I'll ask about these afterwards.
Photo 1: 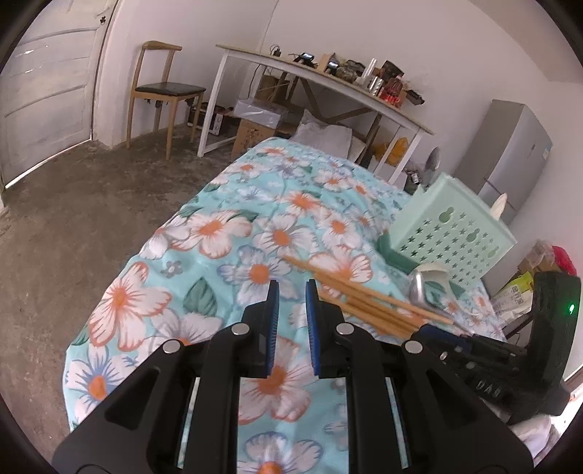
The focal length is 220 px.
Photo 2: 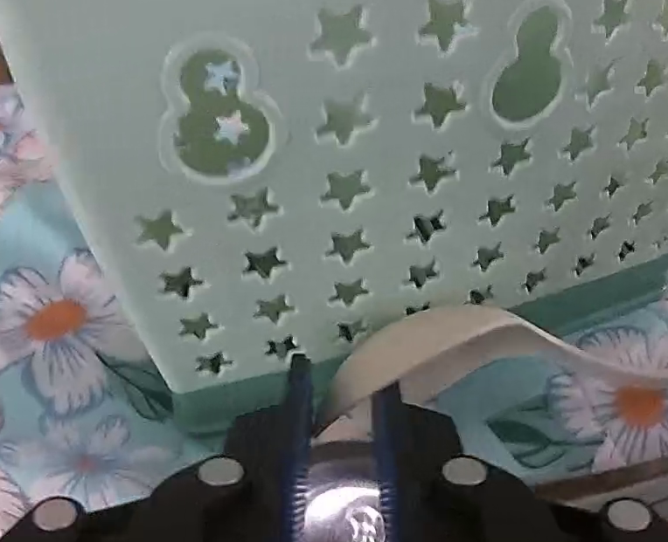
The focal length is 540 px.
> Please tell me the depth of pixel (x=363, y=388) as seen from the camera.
119 mm
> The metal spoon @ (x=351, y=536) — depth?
103 mm
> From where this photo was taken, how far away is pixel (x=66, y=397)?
145 mm
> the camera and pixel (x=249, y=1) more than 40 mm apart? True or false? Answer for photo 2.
True
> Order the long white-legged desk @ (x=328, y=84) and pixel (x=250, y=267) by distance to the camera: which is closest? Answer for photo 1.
Pixel (x=250, y=267)
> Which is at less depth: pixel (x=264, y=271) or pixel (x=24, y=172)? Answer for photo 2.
Pixel (x=264, y=271)
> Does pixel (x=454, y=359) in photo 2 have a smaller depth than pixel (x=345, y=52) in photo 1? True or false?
True
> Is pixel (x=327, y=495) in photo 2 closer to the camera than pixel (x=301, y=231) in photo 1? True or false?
True
